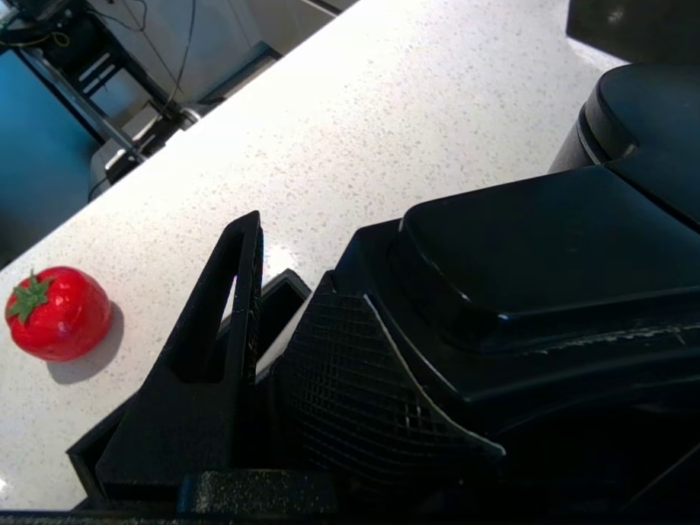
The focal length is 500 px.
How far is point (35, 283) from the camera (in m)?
0.394
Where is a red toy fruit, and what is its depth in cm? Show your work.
Location: (57, 323)
Edges: (22, 279), (92, 349)
Size in pixels = √((92 - 22)² + (349 - 279)²) = 99 px
True size ≈ 8.1 cm
Depth = focal length × true size / size in pixels = 500 × 8.1 / 99 = 40.9 cm
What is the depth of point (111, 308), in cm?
44.6
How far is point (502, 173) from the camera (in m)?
0.395
